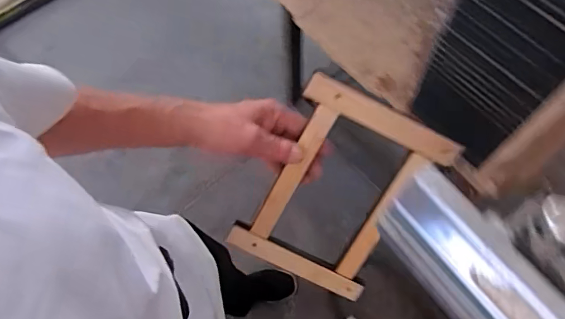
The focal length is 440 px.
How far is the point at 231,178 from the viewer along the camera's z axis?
1.697 meters

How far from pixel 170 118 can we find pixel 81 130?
9.8 centimetres

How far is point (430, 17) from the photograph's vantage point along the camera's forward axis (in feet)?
3.399

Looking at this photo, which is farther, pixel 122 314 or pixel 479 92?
pixel 479 92

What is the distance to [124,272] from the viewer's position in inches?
13.25

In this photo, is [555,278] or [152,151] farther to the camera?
[152,151]

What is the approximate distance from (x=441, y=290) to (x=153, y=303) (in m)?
0.239

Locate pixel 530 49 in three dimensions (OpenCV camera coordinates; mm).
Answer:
(329, -146, 586)

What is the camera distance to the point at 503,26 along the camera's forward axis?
1.939 feet

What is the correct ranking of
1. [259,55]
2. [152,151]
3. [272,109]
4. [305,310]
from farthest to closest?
[259,55]
[152,151]
[305,310]
[272,109]

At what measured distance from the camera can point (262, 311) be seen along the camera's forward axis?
1428mm

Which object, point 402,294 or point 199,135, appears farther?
point 402,294

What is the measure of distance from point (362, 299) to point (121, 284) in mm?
1260

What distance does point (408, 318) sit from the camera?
1405mm

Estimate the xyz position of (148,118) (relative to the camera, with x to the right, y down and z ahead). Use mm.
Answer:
(-148, -45, 486)

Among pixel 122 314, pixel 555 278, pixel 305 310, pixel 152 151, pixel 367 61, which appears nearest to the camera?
pixel 555 278

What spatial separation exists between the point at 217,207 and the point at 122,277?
54.67 inches

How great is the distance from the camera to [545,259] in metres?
0.244

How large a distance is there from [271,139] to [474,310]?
27.3cm

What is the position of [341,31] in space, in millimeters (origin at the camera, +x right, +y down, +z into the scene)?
(139, -298, 1029)

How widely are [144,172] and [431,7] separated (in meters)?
1.165

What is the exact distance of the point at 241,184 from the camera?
1696mm

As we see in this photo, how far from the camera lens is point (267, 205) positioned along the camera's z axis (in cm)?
52.3
